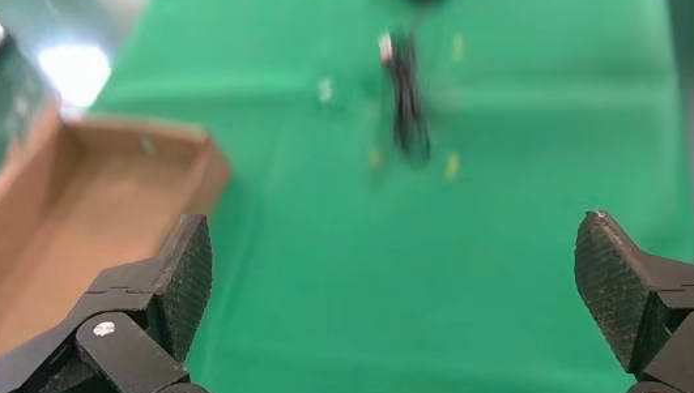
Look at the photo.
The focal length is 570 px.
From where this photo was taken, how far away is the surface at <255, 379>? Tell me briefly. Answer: Somewhere near 41.0 centimetres.
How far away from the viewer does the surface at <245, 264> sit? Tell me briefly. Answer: Maybe 47.3 centimetres.
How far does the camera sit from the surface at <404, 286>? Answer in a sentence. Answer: The depth is 43.0 centimetres.
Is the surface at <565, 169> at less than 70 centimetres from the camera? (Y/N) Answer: Y.
